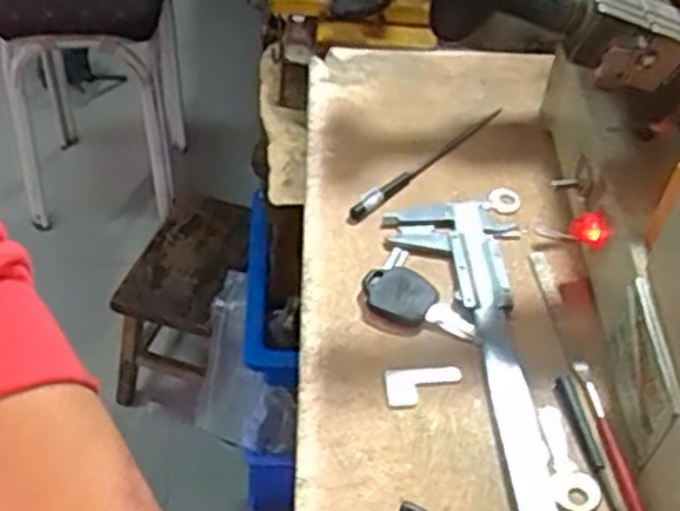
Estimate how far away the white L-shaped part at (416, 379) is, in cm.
37.8
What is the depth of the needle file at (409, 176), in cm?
47.3
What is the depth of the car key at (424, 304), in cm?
40.1
